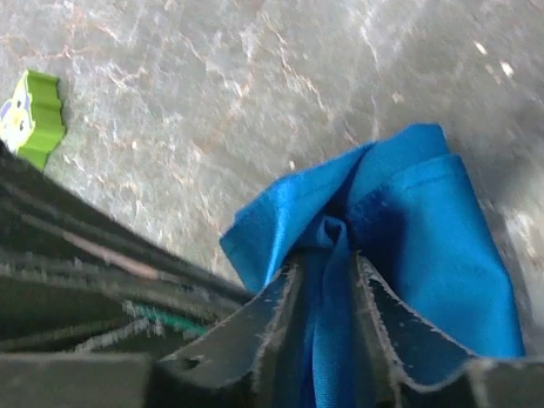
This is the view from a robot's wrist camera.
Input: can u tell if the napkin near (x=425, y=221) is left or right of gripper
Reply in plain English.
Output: Confirmed: right.
